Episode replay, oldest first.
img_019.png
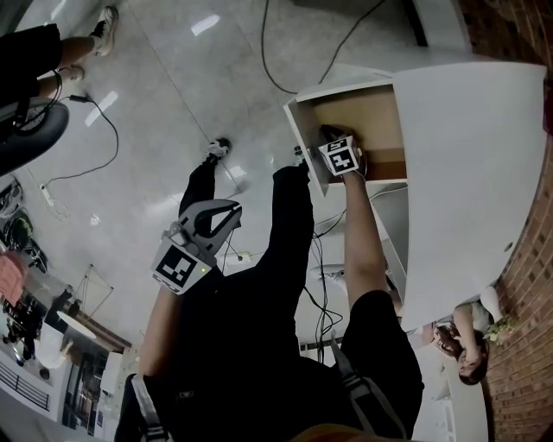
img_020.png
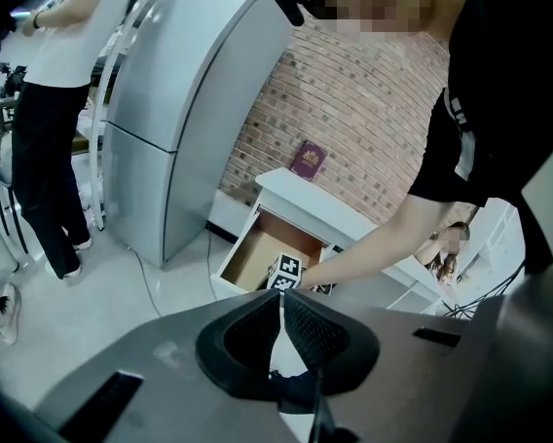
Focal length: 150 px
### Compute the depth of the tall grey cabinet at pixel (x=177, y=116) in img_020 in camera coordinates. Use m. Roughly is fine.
0.36

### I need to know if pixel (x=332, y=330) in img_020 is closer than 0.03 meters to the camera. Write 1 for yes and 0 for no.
0

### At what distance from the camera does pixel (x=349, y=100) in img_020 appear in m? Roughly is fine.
0.70

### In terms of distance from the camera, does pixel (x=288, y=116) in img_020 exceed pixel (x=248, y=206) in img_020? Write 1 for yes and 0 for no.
0

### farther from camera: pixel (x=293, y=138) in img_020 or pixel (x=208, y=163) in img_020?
pixel (x=293, y=138) in img_020

